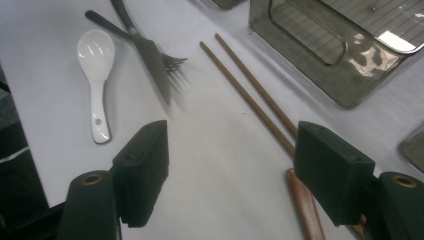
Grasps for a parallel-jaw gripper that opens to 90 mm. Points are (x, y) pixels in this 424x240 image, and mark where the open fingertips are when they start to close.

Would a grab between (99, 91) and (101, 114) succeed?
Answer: No

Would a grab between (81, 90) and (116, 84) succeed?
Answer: Yes

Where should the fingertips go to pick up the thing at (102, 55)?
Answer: [[78, 89], [119, 82]]

